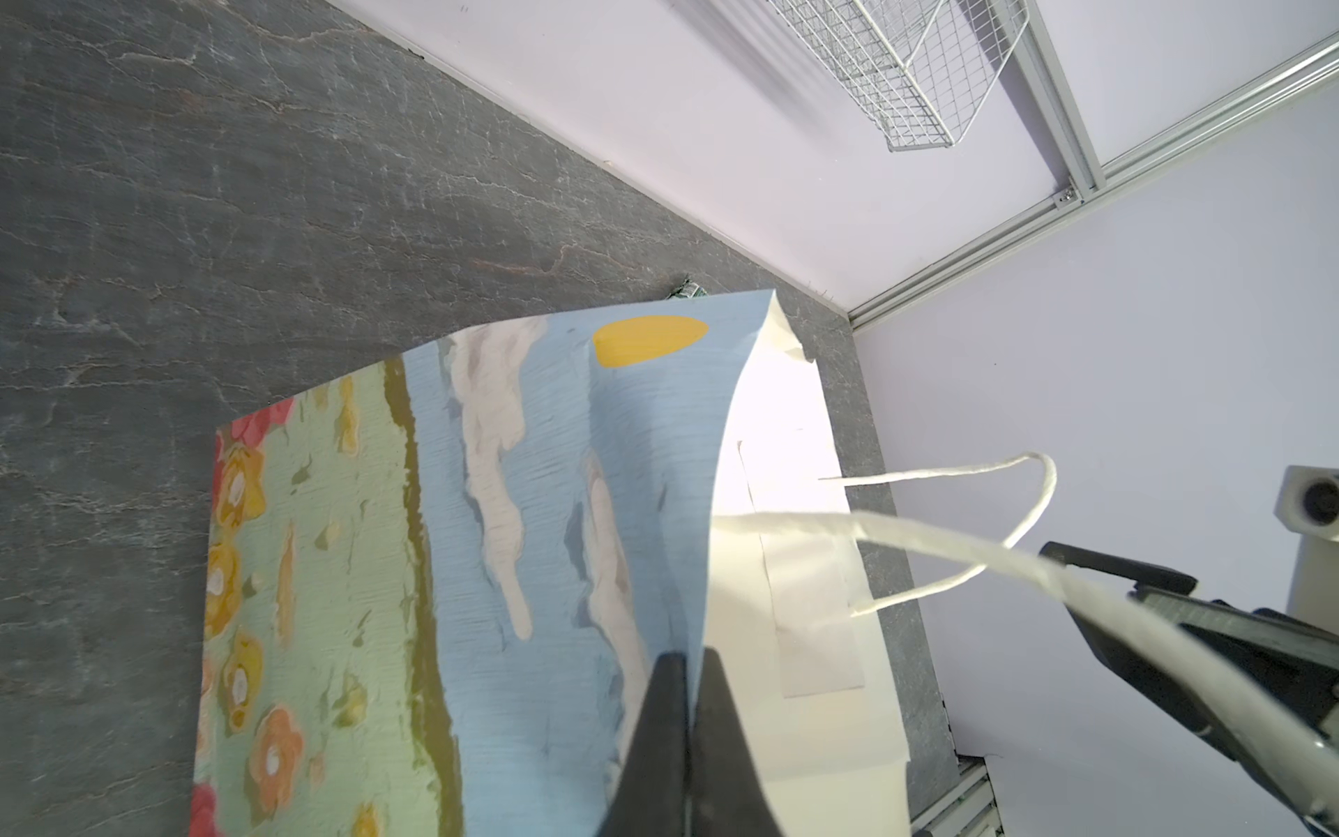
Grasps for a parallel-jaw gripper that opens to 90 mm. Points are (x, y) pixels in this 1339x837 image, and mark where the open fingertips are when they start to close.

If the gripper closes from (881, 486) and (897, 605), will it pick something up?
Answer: No

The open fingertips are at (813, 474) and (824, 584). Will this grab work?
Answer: Yes

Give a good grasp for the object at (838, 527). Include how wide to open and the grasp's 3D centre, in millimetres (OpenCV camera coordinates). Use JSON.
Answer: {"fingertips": [[817, 490], [819, 568]], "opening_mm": 27, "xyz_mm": [52, 40, 175]}

